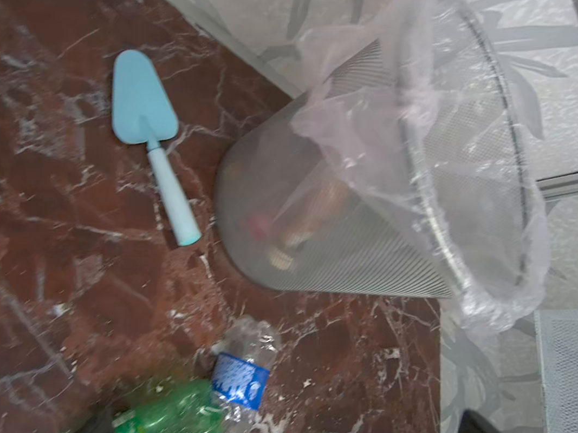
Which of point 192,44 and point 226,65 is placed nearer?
point 192,44

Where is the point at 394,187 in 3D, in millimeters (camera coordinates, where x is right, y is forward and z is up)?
(69, 241, 18)

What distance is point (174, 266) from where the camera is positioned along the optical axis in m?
0.407

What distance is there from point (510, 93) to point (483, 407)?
2.072 feet

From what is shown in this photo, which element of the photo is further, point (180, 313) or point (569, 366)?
point (569, 366)

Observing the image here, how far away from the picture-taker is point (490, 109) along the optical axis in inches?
16.24

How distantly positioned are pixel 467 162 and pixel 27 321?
1.553 ft

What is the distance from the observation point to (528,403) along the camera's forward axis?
0.701 metres

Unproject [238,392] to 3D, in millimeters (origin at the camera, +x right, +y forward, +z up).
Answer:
(-55, 388, -178)

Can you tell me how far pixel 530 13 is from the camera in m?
0.466

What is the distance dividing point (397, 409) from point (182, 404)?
1.503 ft

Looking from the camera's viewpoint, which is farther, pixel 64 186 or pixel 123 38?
pixel 123 38

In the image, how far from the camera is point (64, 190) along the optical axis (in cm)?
34.5

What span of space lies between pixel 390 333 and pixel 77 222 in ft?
1.780

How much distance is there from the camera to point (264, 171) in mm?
387

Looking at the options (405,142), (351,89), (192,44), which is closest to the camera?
(405,142)

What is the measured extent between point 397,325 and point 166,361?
46.0 centimetres

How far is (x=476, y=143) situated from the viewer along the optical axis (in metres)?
0.426

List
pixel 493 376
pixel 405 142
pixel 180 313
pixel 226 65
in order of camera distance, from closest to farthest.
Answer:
1. pixel 405 142
2. pixel 180 313
3. pixel 226 65
4. pixel 493 376

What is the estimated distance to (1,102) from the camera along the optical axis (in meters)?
0.324

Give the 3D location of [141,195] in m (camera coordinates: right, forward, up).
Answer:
(-0.160, 0.395, 0.021)

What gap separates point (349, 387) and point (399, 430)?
0.527 ft

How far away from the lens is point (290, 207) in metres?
0.362
